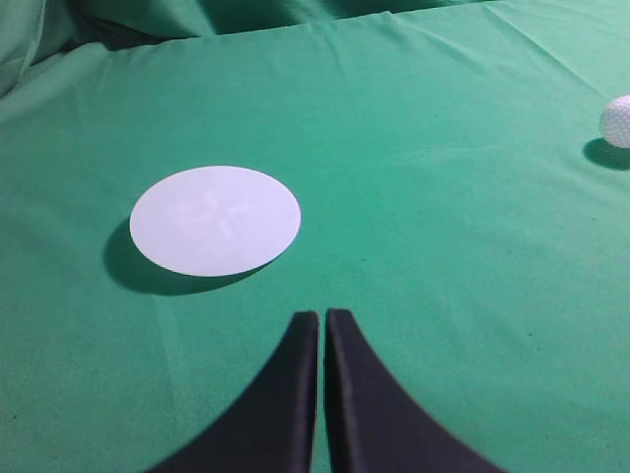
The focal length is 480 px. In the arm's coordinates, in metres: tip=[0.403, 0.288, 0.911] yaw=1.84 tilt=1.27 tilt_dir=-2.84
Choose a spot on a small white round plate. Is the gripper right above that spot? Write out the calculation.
Small white round plate: at (213, 221)
Going straight down, the gripper lands: below the picture
Offset right in the picture: about -0.084 m
Offset up in the picture: about 0.190 m
Picture right, in the arm's axes = (cos(yaw), sin(yaw)) = (cos(1.84), sin(1.84)) = (-0.266, 0.964)
Picture up, in the arm's axes = (-sin(yaw), cos(yaw)) = (-0.964, -0.266)
Move = offset right * picture right + offset up * picture up = -0.084 * (-0.266, 0.964) + 0.190 * (-0.964, -0.266) = (-0.161, -0.132) m
New position = tip + move = (0.403, 0.288) + (-0.161, -0.132) = (0.242, 0.156) m
Length of the move = sqrt((-0.161)^2 + (-0.132)^2) = 0.208 m
Lined up (within 0.02 m)? 0.208 >= 0.02, so no
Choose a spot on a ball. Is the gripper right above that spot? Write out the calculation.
Ball: at (615, 117)
Going straight down, the gripper lands: below the picture
Offset right in the picture: about 0.208 m
Offset up in the picture: about 0.253 m
Picture right, in the arm's axes = (cos(yaw), sin(yaw)) = (cos(1.84), sin(1.84)) = (-0.266, 0.964)
Picture up, in the arm's axes = (-sin(yaw), cos(yaw)) = (-0.964, -0.266)
Move = offset right * picture right + offset up * picture up = 0.208 * (-0.266, 0.964) + 0.253 * (-0.964, -0.266) = (-0.299, 0.133) m
New position = tip + move = (0.403, 0.288) + (-0.299, 0.133) = (0.104, 0.421) m
Length of the move = sqrt((-0.299)^2 + 0.133^2) = 0.327 m
Lined up (within 0.02 m)? 0.327 >= 0.02, so no
